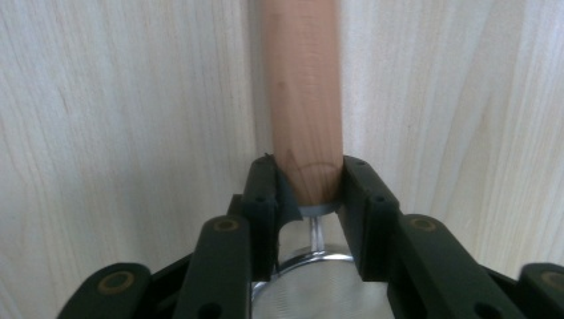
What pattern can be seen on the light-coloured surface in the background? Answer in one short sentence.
It has a pale wood-grain pattern of fine streaks.
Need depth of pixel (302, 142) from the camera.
Looking through the camera, pixel (302, 142) is about 8.9 centimetres away.
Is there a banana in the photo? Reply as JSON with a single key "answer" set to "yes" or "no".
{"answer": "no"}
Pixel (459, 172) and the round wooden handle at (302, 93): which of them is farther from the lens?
Measured from the camera, the farther of pixel (459, 172) and the round wooden handle at (302, 93) is pixel (459, 172).
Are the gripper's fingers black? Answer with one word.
Yes
